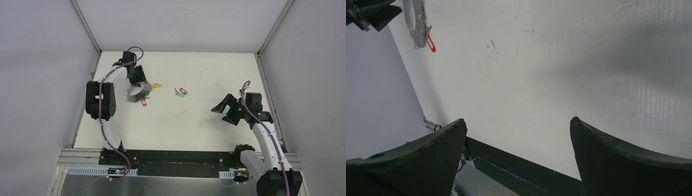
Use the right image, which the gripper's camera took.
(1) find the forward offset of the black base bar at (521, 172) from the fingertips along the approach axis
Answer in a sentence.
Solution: Projected onto the approach axis, the distance from the fingertips to the black base bar at (521, 172) comes to 44 mm.
